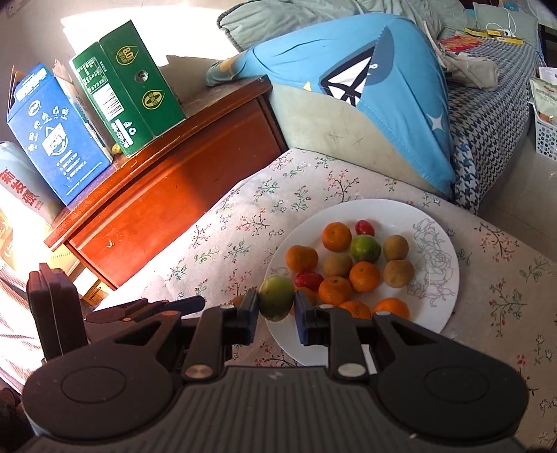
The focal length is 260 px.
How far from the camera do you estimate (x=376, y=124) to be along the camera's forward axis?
0.891ft

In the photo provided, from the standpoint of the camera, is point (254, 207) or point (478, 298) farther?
point (254, 207)

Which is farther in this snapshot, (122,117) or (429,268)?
(122,117)

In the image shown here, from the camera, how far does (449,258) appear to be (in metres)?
0.205

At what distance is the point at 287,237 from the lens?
0.340 metres

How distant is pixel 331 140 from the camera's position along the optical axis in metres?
0.385

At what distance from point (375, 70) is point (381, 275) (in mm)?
218

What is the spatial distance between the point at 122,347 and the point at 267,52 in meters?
0.442

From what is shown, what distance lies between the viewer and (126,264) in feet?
1.406

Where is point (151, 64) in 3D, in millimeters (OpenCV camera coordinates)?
(-181, -250, 290)

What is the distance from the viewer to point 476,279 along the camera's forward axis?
7.48 inches

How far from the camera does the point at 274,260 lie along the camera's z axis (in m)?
0.302

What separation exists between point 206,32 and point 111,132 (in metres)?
0.567

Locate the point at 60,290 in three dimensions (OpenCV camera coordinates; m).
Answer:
(-0.119, 0.031, 0.105)

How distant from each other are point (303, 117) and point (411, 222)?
25.8 cm

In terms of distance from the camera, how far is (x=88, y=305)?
1.746ft

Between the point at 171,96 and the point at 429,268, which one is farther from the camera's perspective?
the point at 171,96

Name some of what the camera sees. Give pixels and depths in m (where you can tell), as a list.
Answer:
- blue carton (56, 139)
- blue cover (348, 59): 0.243 m
- green carton (129, 94): 0.298 m
